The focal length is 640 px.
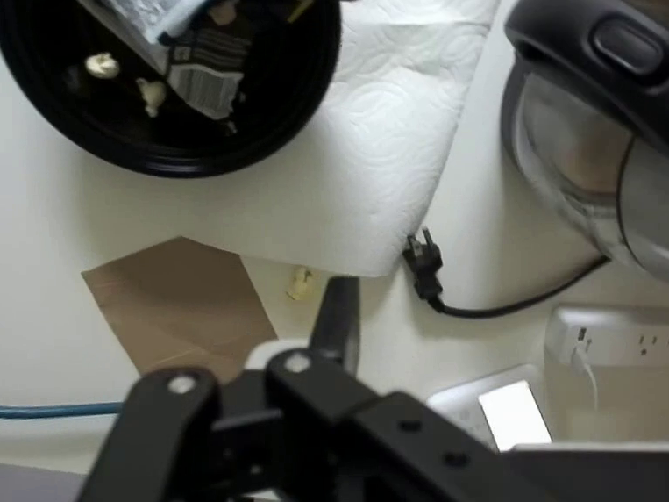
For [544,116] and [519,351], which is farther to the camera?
[519,351]

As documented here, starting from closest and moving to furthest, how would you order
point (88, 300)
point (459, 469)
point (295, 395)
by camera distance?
point (459, 469) < point (295, 395) < point (88, 300)

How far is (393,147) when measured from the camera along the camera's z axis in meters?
0.455

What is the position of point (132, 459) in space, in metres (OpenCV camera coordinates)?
(-0.028, 0.029, 0.095)

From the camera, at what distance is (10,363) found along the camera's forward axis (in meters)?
0.512

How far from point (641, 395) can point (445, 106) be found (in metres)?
0.360

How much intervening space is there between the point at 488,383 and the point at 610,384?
12.5 cm

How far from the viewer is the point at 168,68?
1.208 feet

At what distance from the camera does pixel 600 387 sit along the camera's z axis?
1.931 feet

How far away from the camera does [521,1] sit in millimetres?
310

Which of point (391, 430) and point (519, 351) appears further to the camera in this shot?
point (519, 351)

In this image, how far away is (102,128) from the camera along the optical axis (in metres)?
0.398

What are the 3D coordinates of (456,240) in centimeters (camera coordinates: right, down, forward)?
(9.7, -0.9, 50.2)

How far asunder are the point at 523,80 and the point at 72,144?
12.07 inches

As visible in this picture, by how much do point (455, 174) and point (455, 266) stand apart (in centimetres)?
7.9

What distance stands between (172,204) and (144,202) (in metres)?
0.018

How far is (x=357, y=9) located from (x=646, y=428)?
49.7 cm

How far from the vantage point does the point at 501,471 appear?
0.261 feet

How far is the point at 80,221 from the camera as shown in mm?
468

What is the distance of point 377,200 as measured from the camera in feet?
1.532

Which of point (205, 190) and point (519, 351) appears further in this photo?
point (519, 351)

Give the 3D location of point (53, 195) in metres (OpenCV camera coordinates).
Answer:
(-0.188, -0.038, 0.458)

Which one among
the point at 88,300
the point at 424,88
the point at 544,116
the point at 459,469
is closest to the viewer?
the point at 459,469
